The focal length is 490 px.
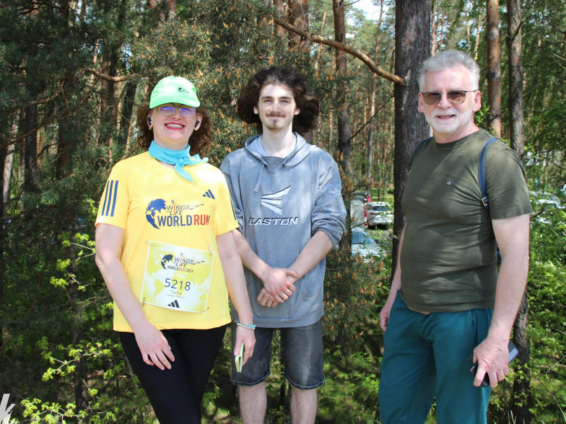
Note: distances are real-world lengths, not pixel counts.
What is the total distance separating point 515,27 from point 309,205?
346 inches

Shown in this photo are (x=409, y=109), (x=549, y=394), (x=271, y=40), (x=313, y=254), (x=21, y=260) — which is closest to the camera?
(x=313, y=254)

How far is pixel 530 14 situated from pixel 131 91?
11.5 metres

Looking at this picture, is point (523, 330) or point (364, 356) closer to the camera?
point (523, 330)

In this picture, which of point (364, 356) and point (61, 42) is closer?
point (61, 42)

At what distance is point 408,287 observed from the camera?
2148mm

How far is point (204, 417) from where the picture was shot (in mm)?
8024

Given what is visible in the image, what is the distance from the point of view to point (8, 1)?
628cm

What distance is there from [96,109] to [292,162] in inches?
199

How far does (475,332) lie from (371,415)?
7.00m

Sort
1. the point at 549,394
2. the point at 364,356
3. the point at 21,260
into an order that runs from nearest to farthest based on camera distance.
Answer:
1. the point at 21,260
2. the point at 549,394
3. the point at 364,356

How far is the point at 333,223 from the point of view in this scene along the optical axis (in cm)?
242

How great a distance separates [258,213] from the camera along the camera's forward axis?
7.85ft

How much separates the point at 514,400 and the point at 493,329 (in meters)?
6.85

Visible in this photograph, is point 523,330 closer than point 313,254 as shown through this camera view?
No

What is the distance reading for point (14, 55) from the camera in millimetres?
5396

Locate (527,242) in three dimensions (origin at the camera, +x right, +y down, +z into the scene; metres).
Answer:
(0.90, 0.11, 1.83)

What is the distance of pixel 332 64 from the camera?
5.94 metres

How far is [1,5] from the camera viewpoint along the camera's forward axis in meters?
6.08

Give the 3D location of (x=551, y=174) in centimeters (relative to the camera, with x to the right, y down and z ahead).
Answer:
(635, -88, 1167)

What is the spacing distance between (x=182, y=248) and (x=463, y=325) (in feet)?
3.78

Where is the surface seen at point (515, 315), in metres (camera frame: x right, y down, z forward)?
(0.85, 0.38, 1.83)

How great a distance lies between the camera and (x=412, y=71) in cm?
457
